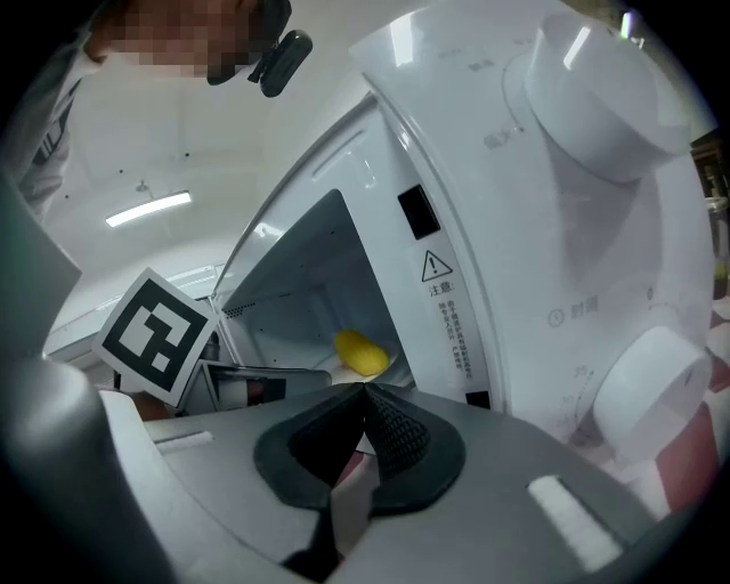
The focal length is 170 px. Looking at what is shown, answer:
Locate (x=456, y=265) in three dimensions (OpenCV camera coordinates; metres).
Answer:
(0.034, -0.011, 0.060)

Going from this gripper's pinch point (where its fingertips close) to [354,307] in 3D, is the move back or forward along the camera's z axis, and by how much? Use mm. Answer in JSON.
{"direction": "forward", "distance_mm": 302}

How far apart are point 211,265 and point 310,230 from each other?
11.269 ft

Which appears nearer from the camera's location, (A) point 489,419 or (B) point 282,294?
(A) point 489,419

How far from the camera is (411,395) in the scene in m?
0.085

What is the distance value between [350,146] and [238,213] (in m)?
3.831

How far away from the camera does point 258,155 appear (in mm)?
2063

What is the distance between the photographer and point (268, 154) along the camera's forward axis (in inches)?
77.17

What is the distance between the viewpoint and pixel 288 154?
164.6cm

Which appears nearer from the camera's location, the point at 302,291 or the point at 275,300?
the point at 275,300

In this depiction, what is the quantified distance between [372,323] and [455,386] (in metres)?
0.319

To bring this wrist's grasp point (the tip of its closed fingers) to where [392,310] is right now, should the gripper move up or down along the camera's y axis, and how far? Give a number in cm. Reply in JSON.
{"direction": "up", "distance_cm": 4.5}

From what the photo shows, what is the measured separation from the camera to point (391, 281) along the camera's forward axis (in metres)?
0.080

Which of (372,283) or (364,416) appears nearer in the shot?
(364,416)

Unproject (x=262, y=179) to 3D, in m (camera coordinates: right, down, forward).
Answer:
(-1.775, -1.967, 2.385)

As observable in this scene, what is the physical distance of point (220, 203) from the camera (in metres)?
2.443

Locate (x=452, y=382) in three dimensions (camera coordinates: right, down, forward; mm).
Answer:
(41, 42, 72)

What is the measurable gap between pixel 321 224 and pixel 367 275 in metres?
0.252

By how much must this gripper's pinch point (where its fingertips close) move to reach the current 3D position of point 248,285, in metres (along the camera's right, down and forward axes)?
(-0.142, -0.063, 0.086)

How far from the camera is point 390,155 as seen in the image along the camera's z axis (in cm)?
6.4

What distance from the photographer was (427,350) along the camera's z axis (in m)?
0.077

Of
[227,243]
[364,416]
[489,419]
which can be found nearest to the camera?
[489,419]

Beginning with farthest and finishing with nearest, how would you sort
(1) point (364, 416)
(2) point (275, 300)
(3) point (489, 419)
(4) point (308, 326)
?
(4) point (308, 326) → (2) point (275, 300) → (1) point (364, 416) → (3) point (489, 419)

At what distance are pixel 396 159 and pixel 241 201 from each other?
158.18 inches

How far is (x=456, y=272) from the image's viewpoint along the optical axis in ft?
0.200

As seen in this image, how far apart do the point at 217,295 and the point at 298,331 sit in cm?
17.4

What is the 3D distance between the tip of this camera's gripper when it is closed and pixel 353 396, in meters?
0.018
